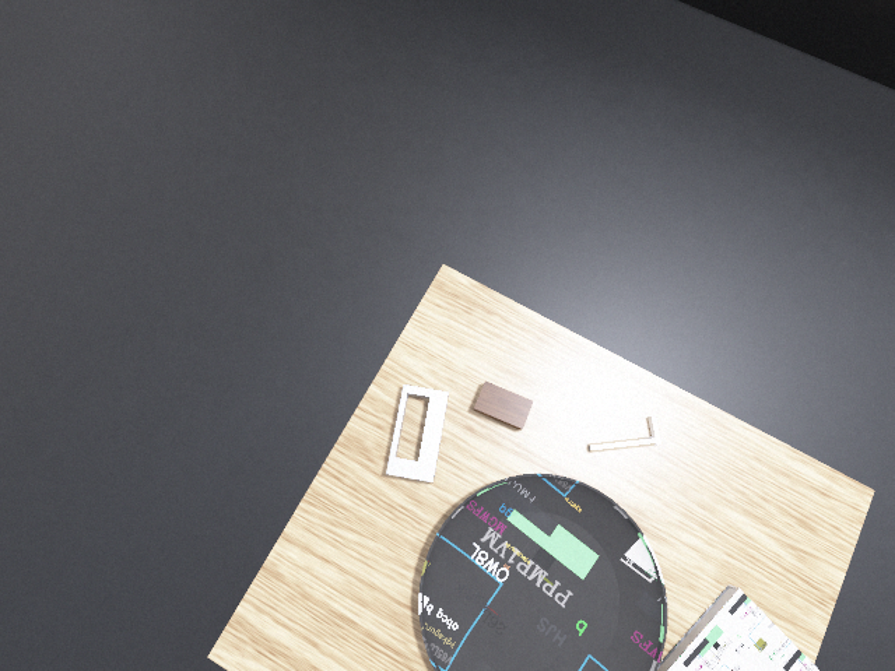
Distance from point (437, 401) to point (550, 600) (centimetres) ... 21.6
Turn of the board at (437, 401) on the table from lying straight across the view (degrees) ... 80
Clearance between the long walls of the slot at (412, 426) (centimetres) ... 2.3
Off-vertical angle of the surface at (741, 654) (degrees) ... 90
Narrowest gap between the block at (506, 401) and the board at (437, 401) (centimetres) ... 2.7
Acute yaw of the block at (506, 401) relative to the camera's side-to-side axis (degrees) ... 23
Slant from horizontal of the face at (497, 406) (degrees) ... 0
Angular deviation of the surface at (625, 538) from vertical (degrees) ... 59
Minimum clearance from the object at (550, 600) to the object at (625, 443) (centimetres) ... 3.8
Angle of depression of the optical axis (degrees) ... 76
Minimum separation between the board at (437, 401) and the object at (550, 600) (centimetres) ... 3.3
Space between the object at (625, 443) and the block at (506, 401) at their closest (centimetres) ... 6.8
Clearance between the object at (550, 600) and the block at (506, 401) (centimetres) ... 4.4
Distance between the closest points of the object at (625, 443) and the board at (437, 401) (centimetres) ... 14.8
